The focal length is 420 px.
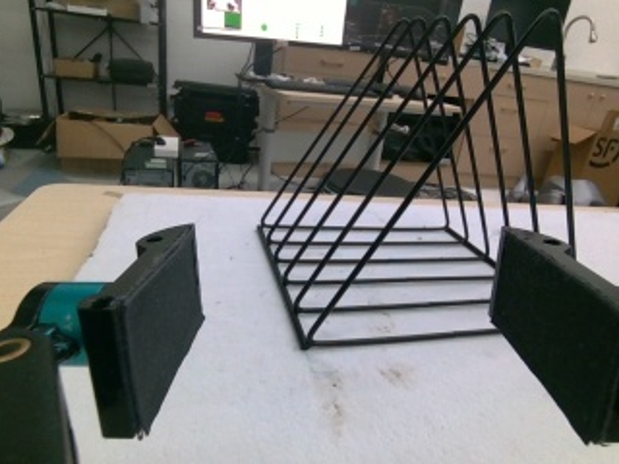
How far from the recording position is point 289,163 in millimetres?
2105

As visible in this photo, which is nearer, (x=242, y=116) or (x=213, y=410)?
(x=213, y=410)

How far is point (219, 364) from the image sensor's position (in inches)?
8.35

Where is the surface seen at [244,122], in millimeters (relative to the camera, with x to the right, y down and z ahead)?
(-418, -704, 2706)

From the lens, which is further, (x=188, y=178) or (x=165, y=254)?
(x=188, y=178)

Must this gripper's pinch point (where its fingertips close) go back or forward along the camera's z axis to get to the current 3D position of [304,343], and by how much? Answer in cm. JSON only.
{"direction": "forward", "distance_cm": 11.6}

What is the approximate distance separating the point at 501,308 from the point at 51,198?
0.443 m

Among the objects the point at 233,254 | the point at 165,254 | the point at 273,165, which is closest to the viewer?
the point at 165,254

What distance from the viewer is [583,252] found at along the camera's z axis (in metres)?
0.414

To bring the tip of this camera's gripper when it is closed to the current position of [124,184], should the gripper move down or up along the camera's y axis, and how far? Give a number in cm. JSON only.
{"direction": "up", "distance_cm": 17.0}

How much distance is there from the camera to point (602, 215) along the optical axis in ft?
1.778

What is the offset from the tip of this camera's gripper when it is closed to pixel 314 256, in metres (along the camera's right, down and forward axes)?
(-0.005, 0.012, 0.221)

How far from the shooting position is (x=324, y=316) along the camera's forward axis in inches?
8.75

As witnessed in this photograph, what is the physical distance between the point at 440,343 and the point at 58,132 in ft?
8.262

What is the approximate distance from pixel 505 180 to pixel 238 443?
3.247m

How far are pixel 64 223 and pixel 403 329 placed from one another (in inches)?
12.04

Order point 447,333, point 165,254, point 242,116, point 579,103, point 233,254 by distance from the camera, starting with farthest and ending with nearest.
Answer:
1. point 579,103
2. point 242,116
3. point 233,254
4. point 447,333
5. point 165,254

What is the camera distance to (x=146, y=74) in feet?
8.711

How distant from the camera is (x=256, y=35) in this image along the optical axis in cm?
163.1

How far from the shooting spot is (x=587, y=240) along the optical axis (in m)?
0.445

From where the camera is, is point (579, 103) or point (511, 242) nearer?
point (511, 242)

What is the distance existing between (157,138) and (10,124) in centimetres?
159.3

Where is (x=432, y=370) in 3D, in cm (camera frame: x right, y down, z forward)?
(6.6, 7.5, 22.7)

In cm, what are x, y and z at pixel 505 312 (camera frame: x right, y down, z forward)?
(4.7, 1.9, 10.1)

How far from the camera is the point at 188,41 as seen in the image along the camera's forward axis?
2.827 metres

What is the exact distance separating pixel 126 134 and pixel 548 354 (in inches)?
98.99

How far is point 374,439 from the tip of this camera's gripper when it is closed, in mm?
108
